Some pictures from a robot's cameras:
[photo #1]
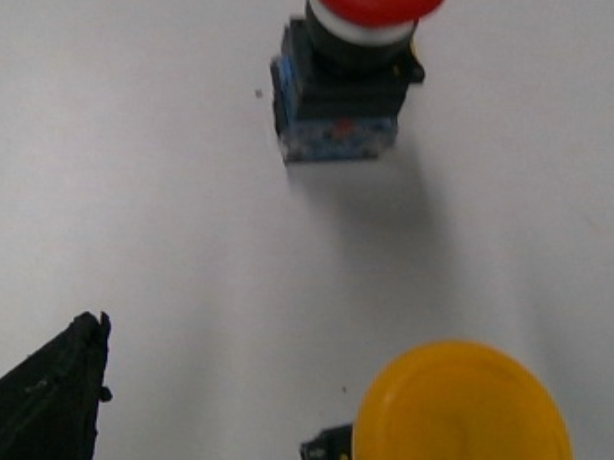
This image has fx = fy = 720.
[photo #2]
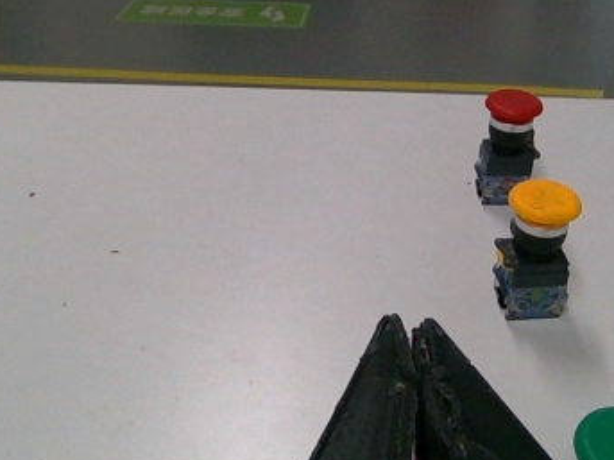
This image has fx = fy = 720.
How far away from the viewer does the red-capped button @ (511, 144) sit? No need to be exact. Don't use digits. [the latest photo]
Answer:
four hundred sixty-six millimetres
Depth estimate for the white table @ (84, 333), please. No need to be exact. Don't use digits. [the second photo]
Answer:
four hundred two millimetres
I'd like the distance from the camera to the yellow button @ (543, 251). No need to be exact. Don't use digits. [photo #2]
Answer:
three hundred seventy-two millimetres
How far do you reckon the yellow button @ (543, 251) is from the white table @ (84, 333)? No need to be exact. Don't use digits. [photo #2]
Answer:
two hundred fifty-two millimetres
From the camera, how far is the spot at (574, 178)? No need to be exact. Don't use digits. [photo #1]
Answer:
two hundred thirty-seven millimetres
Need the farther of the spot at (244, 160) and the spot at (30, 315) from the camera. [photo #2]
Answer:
the spot at (244, 160)
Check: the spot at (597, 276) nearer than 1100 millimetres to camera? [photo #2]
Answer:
yep
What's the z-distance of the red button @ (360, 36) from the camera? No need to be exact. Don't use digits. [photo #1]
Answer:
one hundred seventy-one millimetres
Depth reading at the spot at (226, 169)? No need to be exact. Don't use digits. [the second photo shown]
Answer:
five hundred thirty-five millimetres
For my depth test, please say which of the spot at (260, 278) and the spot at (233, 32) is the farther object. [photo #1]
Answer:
the spot at (233, 32)
